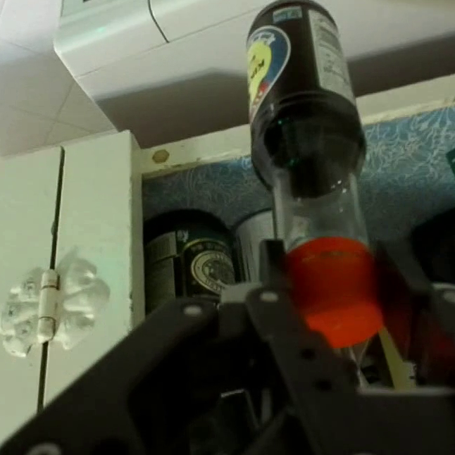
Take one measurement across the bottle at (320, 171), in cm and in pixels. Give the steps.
Real size ≈ 3.9 cm
Opposite edges: (260, 178), (360, 168)
Apparent size = √((360 - 260)² + (178 - 168)²) = 100 px
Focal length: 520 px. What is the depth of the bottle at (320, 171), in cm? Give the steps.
Distance from the camera = focal length · real size / apparent size = 520 · 3.9 / 100 = 20.3 cm
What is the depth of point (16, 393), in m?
0.253
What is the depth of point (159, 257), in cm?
35.8
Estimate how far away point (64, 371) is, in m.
0.254
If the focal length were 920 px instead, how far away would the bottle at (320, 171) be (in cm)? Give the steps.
Distance from the camera = focal length · real size / apparent size = 920 · 3.9 / 100 = 35.9 cm
